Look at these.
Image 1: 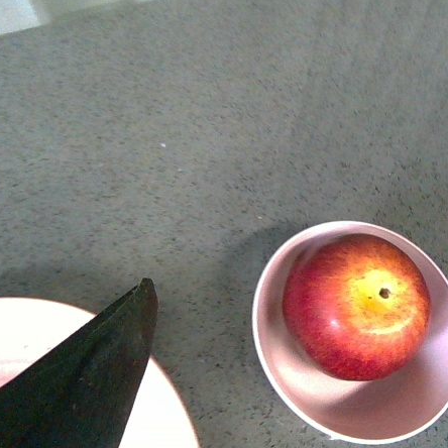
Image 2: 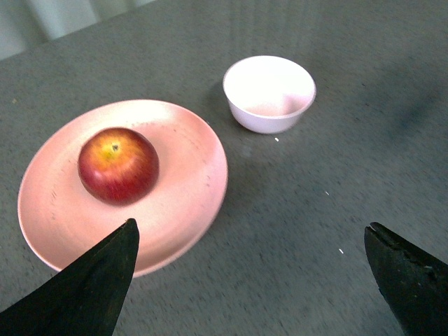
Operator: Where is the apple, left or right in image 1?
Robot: right
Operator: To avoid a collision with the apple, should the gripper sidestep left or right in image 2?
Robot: right
